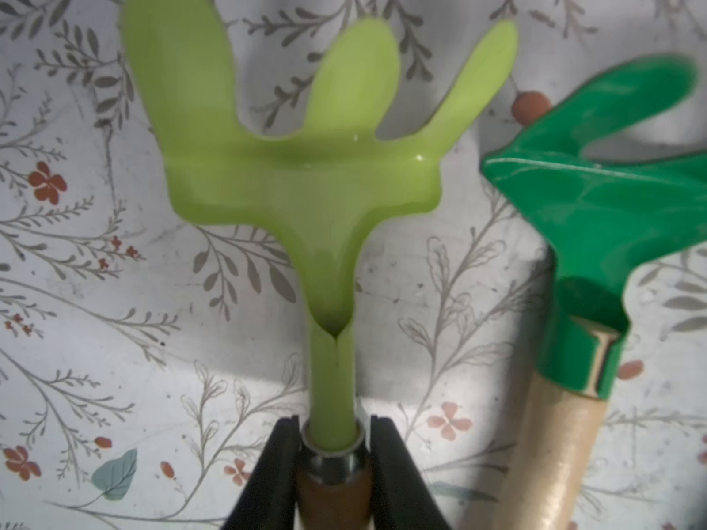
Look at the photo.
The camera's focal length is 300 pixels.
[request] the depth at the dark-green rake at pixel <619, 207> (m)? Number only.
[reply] 0.088
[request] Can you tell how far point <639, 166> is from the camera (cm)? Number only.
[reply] 8.4
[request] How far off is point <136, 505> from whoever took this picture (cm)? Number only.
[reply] 12.8
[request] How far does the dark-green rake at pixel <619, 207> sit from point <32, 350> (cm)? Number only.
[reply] 21.6
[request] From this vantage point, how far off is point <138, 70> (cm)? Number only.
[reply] 8.7
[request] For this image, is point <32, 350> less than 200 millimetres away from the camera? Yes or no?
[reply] yes
